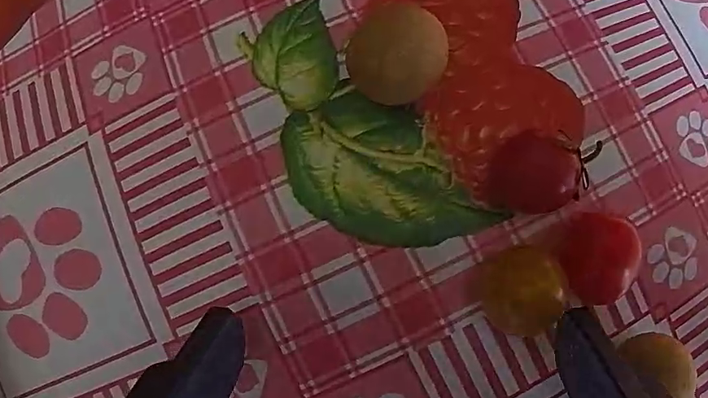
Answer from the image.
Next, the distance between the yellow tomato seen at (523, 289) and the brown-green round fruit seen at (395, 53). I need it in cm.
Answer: 6.4 centimeters
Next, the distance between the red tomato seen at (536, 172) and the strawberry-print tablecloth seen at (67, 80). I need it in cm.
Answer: 14.0 centimeters
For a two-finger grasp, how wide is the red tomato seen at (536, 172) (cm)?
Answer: 2.4 centimeters
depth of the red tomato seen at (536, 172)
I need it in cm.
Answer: 11.9 centimeters
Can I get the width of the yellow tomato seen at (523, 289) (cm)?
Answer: 2.1 centimeters
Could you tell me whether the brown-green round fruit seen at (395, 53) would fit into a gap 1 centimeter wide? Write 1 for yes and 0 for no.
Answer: 0
